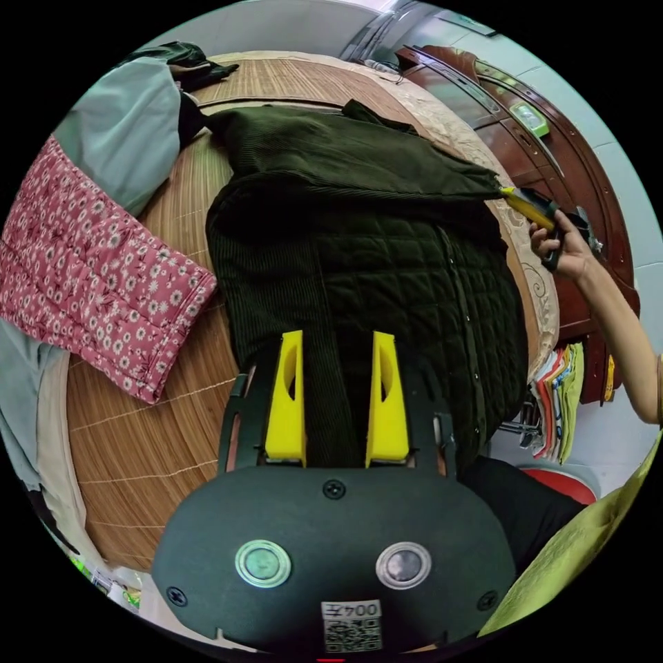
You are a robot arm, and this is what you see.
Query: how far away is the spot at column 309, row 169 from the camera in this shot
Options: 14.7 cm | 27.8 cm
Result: 14.7 cm
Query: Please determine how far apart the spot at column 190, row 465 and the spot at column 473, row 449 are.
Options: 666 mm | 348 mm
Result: 348 mm
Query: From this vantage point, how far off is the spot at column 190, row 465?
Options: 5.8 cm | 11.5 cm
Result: 11.5 cm
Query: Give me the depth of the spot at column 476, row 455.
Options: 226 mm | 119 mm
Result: 226 mm
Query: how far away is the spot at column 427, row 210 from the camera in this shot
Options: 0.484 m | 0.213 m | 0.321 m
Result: 0.213 m
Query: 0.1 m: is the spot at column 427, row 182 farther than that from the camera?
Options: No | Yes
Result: Yes
